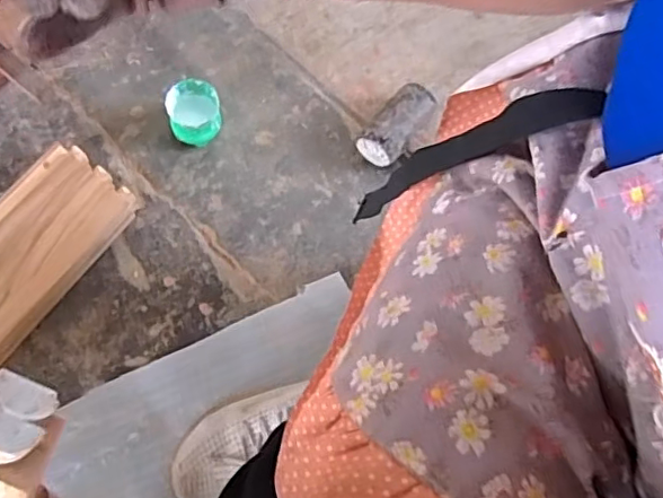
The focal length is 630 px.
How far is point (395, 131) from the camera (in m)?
0.748
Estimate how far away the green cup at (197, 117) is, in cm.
76.6
